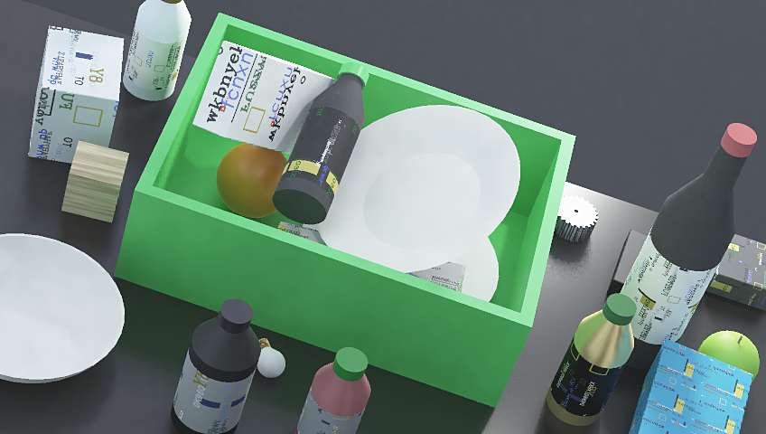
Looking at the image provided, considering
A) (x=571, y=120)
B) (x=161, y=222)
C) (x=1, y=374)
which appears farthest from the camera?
(x=571, y=120)

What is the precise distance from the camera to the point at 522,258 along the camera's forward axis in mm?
2159

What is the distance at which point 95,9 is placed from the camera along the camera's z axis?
3.738m

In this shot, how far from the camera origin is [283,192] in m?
2.011

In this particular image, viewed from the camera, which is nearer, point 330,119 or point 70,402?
point 70,402

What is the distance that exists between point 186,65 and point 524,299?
1.738 ft

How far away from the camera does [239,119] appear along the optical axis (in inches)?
78.19

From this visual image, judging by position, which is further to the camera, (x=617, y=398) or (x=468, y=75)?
(x=468, y=75)

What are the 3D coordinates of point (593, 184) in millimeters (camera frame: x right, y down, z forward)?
(383, -58, 3747)

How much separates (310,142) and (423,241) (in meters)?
0.148

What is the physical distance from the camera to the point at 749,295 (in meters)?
2.240

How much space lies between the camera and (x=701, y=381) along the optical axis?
2.056m

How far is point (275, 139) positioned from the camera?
205.8cm

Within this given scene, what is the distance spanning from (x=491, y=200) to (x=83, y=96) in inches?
16.67

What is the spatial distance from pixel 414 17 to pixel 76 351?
83.05 inches

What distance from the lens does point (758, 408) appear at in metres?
2.141

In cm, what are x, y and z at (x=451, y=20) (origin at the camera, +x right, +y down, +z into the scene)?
(13.2, -38.0, 398.9)
